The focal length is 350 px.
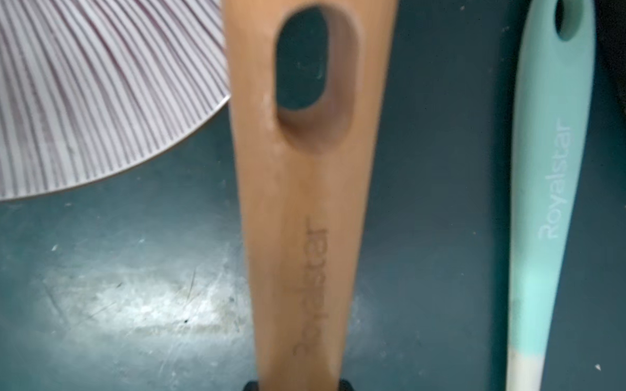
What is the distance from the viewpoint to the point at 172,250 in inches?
4.60

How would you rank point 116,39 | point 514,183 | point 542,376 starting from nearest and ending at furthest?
point 116,39 → point 514,183 → point 542,376

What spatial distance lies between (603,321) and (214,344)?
0.481 feet

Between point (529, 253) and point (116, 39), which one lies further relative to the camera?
point (529, 253)

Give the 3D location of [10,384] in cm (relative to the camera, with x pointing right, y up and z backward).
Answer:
(-11.6, -6.8, -12.8)

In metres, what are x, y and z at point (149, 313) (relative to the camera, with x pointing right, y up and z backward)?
(-0.059, -0.039, -0.123)

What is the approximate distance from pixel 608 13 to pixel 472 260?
0.075 meters

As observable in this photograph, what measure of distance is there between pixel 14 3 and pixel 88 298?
0.283 feet

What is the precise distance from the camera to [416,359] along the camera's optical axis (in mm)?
138

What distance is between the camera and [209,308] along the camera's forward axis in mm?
124

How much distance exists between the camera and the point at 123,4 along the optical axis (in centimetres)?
8.8

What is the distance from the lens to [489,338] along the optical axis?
138mm

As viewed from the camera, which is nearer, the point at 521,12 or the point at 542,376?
the point at 521,12

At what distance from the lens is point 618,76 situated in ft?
0.351

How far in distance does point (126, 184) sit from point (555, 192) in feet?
0.430

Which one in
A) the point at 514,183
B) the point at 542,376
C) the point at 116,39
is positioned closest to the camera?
the point at 116,39

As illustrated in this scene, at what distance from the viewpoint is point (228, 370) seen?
133mm

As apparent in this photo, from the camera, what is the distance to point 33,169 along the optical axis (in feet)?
0.313

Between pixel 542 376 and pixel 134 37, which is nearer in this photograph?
pixel 134 37

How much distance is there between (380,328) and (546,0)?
0.106 meters

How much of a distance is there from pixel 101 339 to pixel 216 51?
0.105 metres

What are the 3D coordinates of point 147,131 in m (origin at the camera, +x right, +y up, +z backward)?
(-0.046, 0.017, -0.096)

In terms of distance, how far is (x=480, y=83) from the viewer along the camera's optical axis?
0.358 feet
